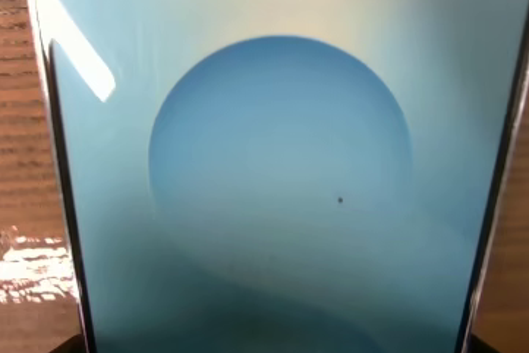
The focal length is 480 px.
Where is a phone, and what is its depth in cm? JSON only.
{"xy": [283, 65], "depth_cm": 6.9}
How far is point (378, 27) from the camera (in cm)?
6.7
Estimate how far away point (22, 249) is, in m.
0.09
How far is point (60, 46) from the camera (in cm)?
6.7
